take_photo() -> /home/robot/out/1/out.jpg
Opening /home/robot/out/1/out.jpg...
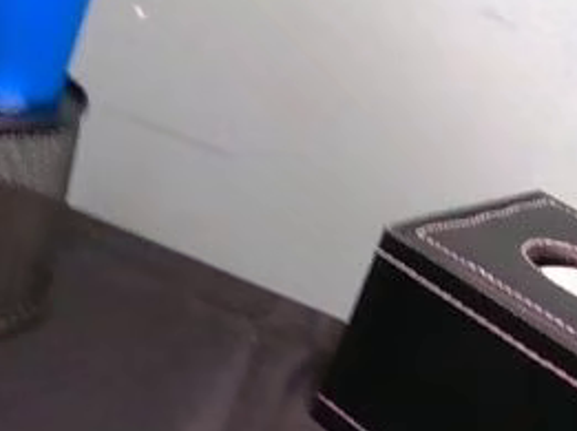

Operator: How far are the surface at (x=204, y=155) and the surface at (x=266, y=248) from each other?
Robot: 4 inches
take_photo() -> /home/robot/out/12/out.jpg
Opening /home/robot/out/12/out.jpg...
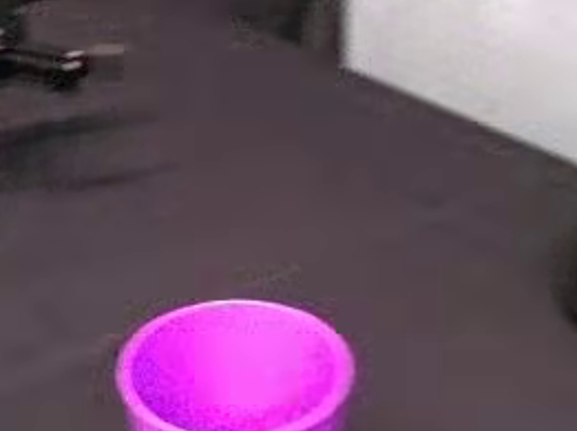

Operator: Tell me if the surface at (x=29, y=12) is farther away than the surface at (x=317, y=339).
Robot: Yes
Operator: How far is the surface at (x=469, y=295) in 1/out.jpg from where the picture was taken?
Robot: 12 inches
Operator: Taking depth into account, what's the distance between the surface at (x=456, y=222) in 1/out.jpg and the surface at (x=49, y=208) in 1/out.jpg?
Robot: 7 inches
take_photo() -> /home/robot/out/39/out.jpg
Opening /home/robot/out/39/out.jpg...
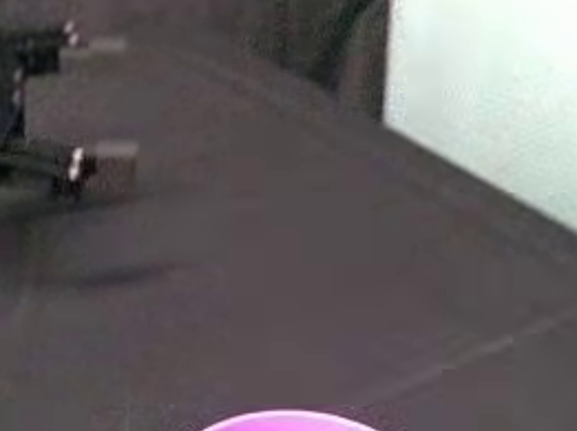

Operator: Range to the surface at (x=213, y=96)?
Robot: 28 inches
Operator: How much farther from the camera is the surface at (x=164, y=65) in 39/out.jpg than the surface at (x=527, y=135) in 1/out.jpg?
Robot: 5 inches
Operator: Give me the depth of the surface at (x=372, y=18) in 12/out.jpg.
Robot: 45 inches
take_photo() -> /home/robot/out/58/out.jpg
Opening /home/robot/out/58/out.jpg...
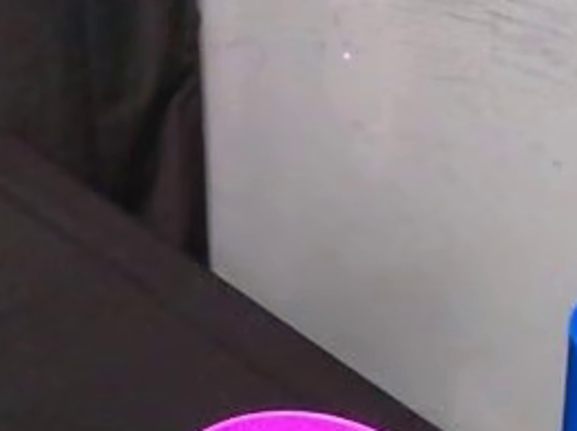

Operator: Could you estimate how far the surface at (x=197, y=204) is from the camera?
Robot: 44 inches
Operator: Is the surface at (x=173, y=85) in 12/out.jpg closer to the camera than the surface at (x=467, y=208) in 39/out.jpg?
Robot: No
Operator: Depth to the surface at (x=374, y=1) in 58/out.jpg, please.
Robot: 32 inches
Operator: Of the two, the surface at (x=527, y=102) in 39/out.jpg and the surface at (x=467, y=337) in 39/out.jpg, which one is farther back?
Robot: The surface at (x=527, y=102) in 39/out.jpg
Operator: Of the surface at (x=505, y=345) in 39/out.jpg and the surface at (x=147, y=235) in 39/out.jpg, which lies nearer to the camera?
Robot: The surface at (x=505, y=345) in 39/out.jpg
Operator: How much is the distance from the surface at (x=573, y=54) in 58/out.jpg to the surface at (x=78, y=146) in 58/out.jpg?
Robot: 21 inches
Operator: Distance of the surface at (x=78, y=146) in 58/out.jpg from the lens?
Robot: 37 inches
